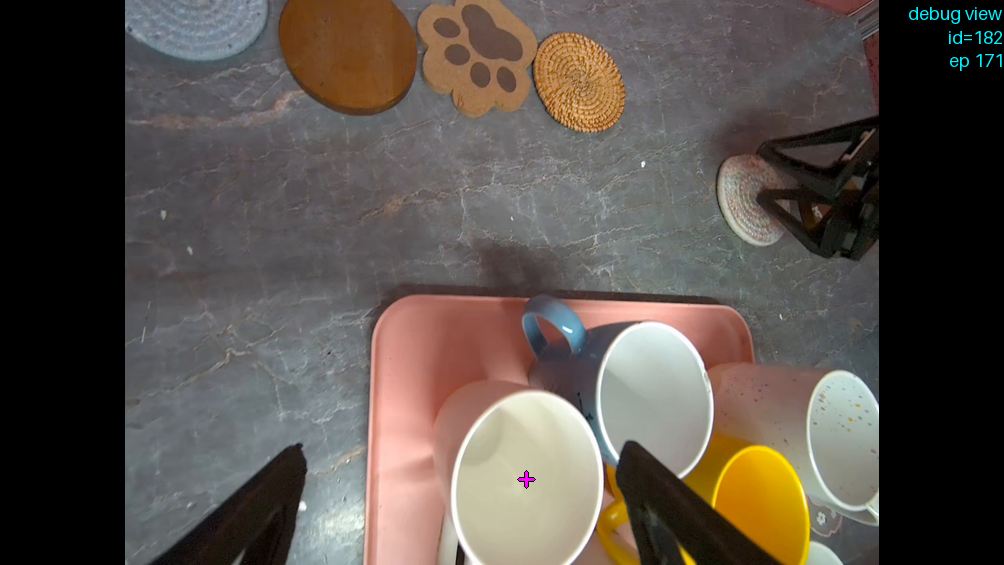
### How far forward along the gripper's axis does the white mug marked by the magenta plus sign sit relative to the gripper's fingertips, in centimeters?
Approx. 7.0 cm

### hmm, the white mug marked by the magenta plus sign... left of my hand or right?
Right

